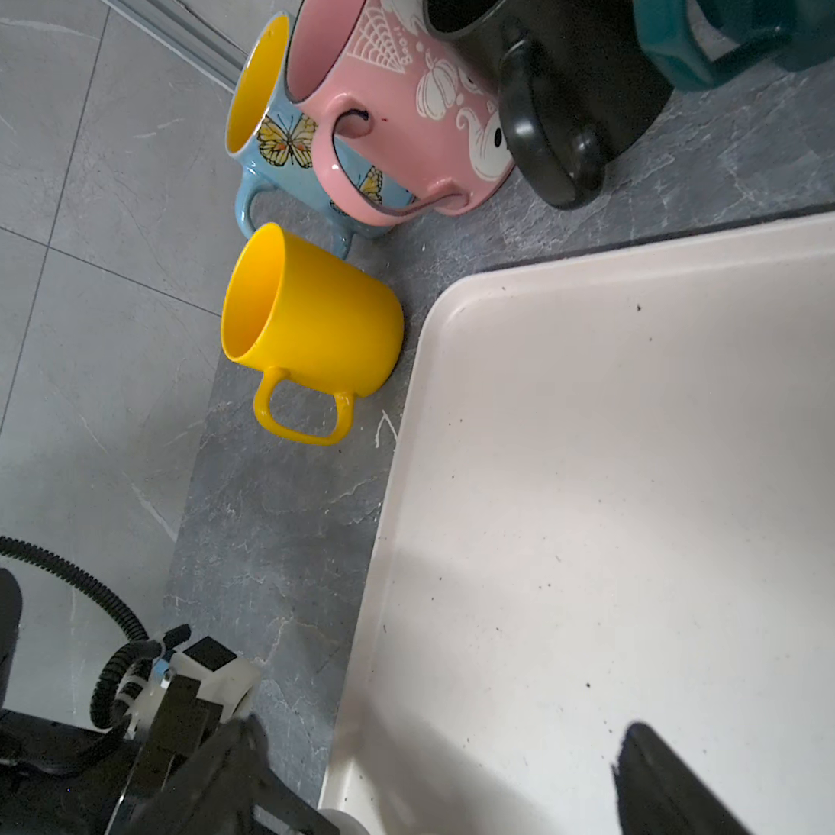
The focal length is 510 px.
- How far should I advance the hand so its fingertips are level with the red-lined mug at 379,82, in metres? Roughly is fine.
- 0.23 metres
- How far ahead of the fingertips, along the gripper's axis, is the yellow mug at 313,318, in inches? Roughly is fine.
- 9 inches
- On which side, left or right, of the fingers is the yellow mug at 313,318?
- left
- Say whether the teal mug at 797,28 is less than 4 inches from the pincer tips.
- nope
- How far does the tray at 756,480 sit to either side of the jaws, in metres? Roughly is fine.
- right 0.12 metres
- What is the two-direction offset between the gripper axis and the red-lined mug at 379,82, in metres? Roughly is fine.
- left 0.02 metres / up 0.12 metres
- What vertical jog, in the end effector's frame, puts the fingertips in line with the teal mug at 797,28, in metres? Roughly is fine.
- up 0.13 metres
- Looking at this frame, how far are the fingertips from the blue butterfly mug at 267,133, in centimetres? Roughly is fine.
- 33 centimetres
